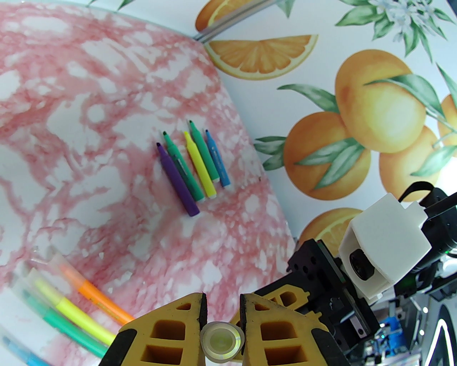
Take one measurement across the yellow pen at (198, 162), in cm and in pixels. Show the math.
Physical span ≈ 12.1 cm
Endpoints: (185, 131), (213, 197)
Apparent span = sqrt((213 - 185)^2 + (197 - 131)^2) = 72 px
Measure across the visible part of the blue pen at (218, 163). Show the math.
Physical span ≈ 11.5 cm
Endpoints: (206, 130), (226, 185)
Apparent span = sqrt((226 - 206)^2 + (185 - 130)^2) = 59 px
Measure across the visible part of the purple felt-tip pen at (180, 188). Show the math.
Physical span ≈ 11.6 cm
Endpoints: (156, 143), (195, 215)
Apparent span = sqrt((195 - 156)^2 + (215 - 143)^2) = 82 px
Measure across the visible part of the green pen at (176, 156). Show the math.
Physical span ≈ 11.9 cm
Endpoints: (163, 132), (201, 200)
Apparent span = sqrt((201 - 163)^2 + (200 - 132)^2) = 78 px
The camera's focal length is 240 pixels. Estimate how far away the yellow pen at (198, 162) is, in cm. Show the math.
Distance from the camera = focal length * physical span / apparent span = 240 * 12.1 / 72 = 40.3 cm
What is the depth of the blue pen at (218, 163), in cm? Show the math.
Distance from the camera = focal length * physical span / apparent span = 240 * 11.5 / 59 = 46.8 cm
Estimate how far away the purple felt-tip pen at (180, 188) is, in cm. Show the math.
Distance from the camera = focal length * physical span / apparent span = 240 * 11.6 / 82 = 34.0 cm
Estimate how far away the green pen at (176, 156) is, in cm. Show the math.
Distance from the camera = focal length * physical span / apparent span = 240 * 11.9 / 78 = 36.6 cm
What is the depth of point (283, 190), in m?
0.735
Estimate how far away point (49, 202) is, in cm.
18.0
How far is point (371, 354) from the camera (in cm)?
220.9
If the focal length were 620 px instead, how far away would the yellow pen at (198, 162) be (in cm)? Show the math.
Distance from the camera = focal length * physical span / apparent span = 620 * 12.1 / 72 = 104.2 cm
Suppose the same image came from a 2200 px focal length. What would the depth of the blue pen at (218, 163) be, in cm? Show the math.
Distance from the camera = focal length * physical span / apparent span = 2200 * 11.5 / 59 = 428.8 cm
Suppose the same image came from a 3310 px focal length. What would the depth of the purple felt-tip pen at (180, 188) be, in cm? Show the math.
Distance from the camera = focal length * physical span / apparent span = 3310 * 11.6 / 82 = 468.2 cm
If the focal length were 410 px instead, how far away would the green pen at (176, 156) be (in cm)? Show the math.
Distance from the camera = focal length * physical span / apparent span = 410 * 11.9 / 78 = 62.6 cm
